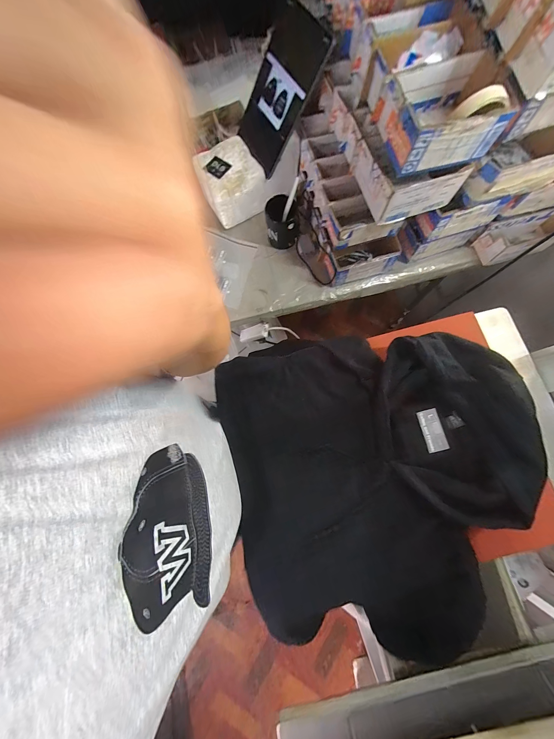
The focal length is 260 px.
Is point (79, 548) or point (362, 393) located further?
point (362, 393)

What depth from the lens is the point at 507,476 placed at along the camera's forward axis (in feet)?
1.30

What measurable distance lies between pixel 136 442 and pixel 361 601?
468mm

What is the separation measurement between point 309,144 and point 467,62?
29.7 centimetres

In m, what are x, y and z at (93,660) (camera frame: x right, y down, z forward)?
(-0.106, 0.168, 0.150)

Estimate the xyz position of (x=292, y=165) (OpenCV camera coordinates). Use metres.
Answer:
(0.038, -0.507, 0.647)

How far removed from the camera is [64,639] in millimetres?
142

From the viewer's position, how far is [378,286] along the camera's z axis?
0.69m

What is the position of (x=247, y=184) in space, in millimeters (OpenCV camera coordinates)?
(-74, -463, 652)

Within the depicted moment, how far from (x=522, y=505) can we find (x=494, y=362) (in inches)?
8.50

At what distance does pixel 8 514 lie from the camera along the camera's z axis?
13.1 cm

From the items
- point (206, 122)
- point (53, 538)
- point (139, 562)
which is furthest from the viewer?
point (206, 122)

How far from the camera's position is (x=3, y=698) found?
11.7cm

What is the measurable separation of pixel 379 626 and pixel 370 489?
234 millimetres

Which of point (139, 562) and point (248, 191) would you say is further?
point (248, 191)

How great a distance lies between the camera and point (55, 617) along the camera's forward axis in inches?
5.52

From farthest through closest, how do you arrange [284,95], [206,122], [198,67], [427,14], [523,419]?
[198,67], [206,122], [284,95], [427,14], [523,419]

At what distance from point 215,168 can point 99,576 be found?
79.8 centimetres

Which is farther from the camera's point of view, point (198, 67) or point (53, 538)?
point (198, 67)

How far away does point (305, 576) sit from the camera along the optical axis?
16.87 inches

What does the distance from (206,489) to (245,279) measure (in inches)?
21.41

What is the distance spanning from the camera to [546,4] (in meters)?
0.33

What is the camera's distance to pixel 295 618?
43.4 centimetres
